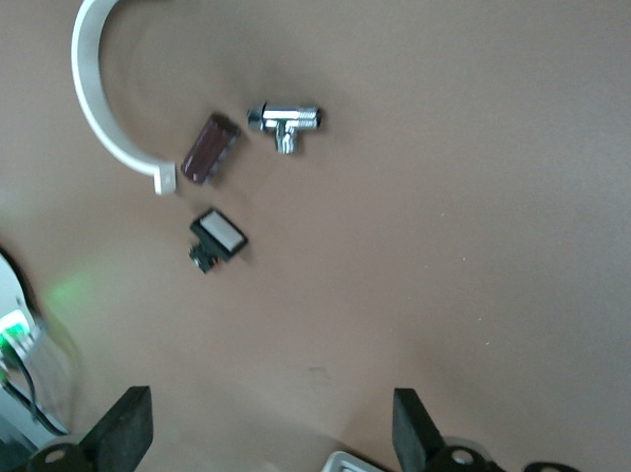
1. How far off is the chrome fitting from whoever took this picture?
32.4 centimeters
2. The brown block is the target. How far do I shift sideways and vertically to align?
left 6.4 centimeters, up 13.7 centimeters
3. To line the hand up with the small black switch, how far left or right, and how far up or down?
left 6.6 centimeters, up 5.9 centimeters
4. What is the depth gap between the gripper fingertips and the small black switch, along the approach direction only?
22.8 centimeters
